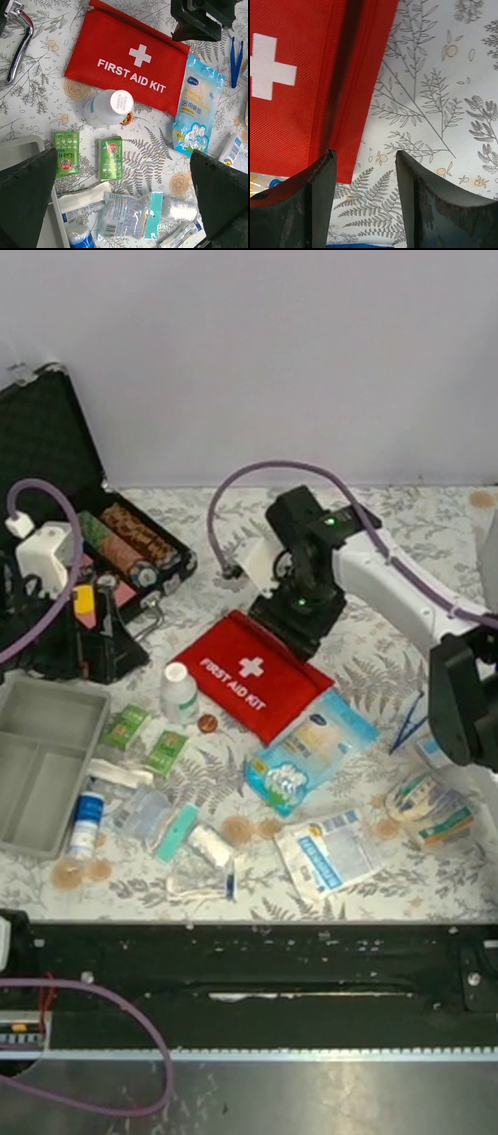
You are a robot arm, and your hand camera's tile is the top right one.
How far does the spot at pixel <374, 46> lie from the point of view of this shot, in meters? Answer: It's about 0.128 meters away.
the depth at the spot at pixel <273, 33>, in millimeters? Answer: Close to 116 millimeters.
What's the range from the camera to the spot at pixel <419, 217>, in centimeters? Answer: That's 8.2 centimeters.
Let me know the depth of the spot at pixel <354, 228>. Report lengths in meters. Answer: That's 0.243 meters.
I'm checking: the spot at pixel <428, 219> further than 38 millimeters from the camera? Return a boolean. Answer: true
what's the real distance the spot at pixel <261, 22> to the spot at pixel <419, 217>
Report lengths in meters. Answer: About 0.119 meters, straight-line.
